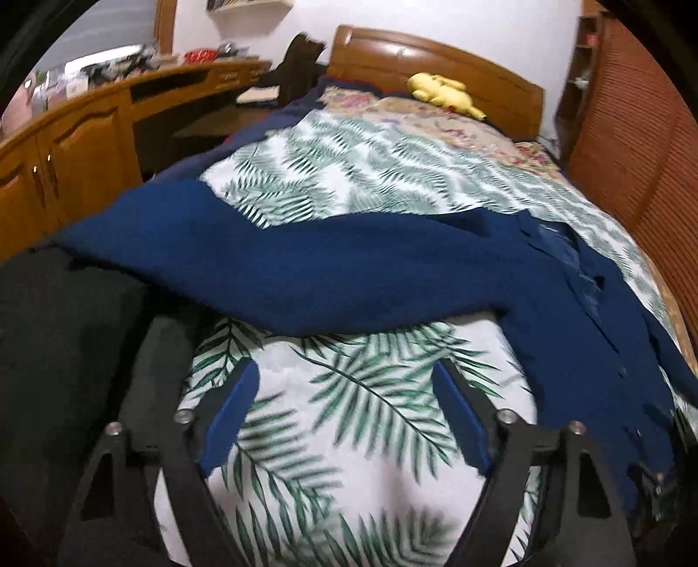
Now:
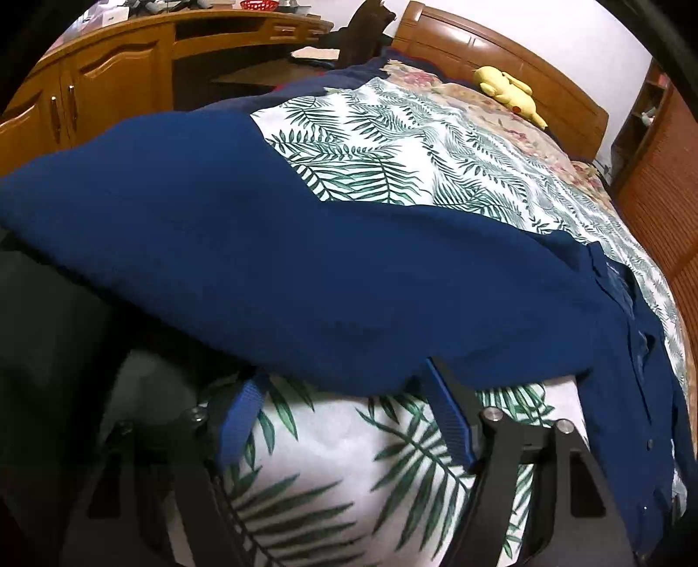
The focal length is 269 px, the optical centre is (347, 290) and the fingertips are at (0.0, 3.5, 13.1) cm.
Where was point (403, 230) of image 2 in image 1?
[316, 237]
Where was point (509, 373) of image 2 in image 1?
[408, 316]
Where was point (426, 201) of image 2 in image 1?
[340, 212]
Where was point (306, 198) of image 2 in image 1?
[249, 230]
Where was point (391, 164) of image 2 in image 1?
[315, 189]
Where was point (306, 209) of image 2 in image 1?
[249, 238]
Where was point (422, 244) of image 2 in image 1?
[329, 242]
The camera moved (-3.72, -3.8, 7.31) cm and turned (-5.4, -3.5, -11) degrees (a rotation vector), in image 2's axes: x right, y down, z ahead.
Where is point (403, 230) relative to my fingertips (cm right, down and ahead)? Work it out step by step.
Same point in image 1: (316, 237)
Lens distortion: small
Without the rotation = (316, 237) rotated by (5.4, 3.5, 11) degrees = (345, 207)
Parallax in x = 345 - 403 = -58 px
Pixels from centre = 345 - 347 = -2 px
Depth = (focal length * move right - pixels from centre * move ahead) / parallax = (269 * (-3.72) - (-2) * 7.31) / (-58) = (-1000.68 - (-14.62)) / (-58) = -986.06 / (-58) = 17.0 cm
Right of the camera ~ 3.7 cm
Down from the camera ~ -3.9 cm
From the fingertips = (right, down, depth) - fingertips = (3.7, -3.9, 17.0) - (0.0, 3.5, 13.1) = (3.7, -7.4, 3.9) cm
Between the fingers? no
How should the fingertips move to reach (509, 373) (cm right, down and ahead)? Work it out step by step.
Same point in image 1: (408, 316)
Lens distortion: too large to triangulate
Depth by eye ~ 13.6 cm
Right of the camera ~ 9.9 cm
Down from the camera ~ 5.1 cm
From the fingertips = (right, down, depth) - fingertips = (9.9, 5.1, 13.6) - (0.0, 3.5, 13.1) = (9.9, 1.6, 0.5) cm
Between the fingers? no
